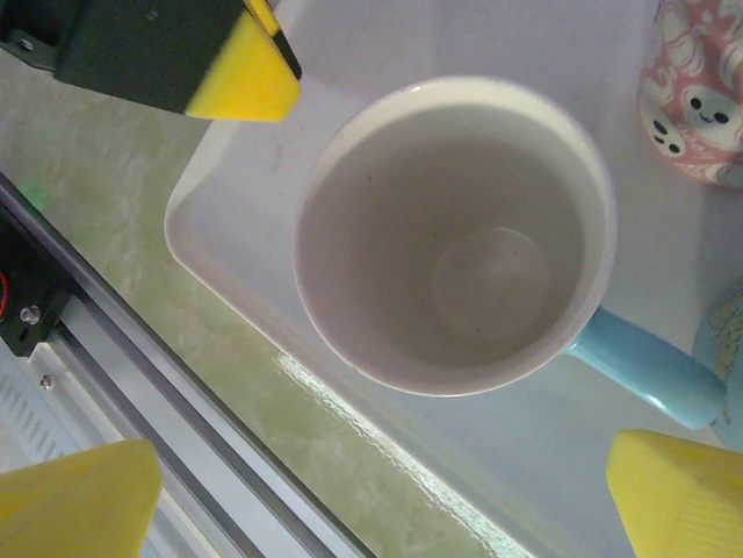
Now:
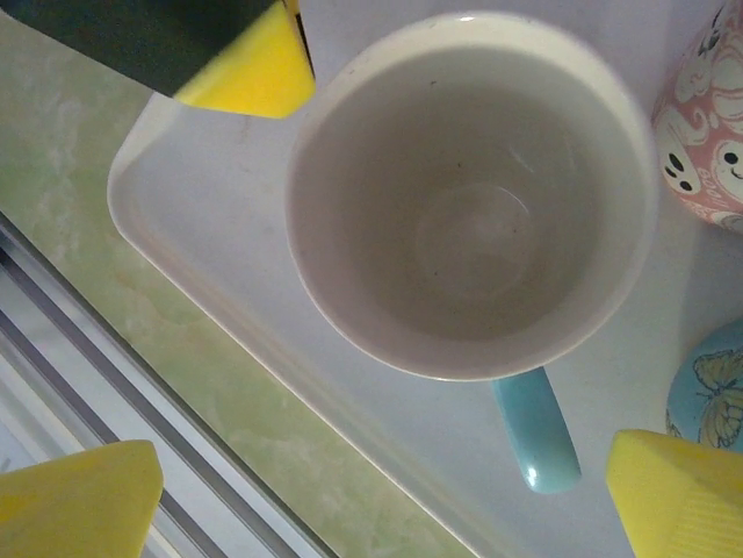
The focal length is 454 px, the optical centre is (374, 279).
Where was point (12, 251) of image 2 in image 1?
[88, 287]
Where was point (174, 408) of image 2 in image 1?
[220, 416]
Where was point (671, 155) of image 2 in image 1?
[655, 122]
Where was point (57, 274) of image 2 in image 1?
[123, 303]
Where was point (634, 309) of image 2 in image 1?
[646, 276]
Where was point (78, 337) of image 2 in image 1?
[138, 357]
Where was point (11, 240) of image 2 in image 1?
[87, 277]
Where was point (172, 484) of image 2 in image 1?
[216, 488]
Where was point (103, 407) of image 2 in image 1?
[158, 420]
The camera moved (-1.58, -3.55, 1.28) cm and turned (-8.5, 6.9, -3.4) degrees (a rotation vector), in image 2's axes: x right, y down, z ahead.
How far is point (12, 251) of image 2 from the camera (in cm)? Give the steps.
Same point in image 1: (88, 287)
Lens distortion: small
Without the rotation = (88, 287) rotated by (8.5, -6.9, 3.4) degrees = (3, 196)
Parallax in y = 196 − 251 = -55 px
Pixels from centre = 196 − 279 = -83 px
Depth = (focal length × move down − pixels from centre × move ahead) / parallax = (454 × (-3.55) − (-83) × 1.28) / (-55) = (-1611.7 − (-106.24)) / (-55) = -1505.46 / (-55) = 27.4 cm
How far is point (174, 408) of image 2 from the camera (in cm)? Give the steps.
Same point in image 1: (220, 416)
Lens distortion: small
Without the rotation = (220, 416) rotated by (8.5, -6.9, 3.4) degrees = (156, 339)
Parallax in y = 339 − 408 = -69 px
Pixels from centre = 339 − 279 = 60 px
Depth = (focal length × move down − pixels from centre × move ahead) / parallax = (454 × (-3.55) − 60 × 1.28) / (-69) = (-1611.7 − 76.8) / (-69) = -1688.5 / (-69) = 24.5 cm
